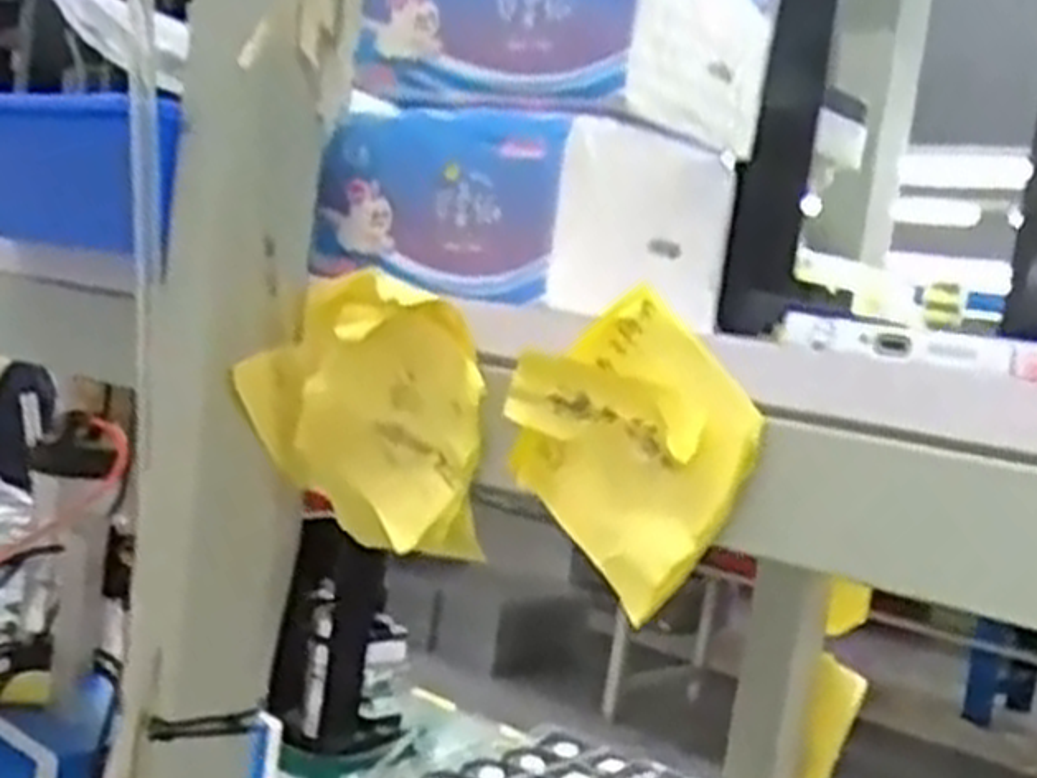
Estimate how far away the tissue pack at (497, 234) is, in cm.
51.4
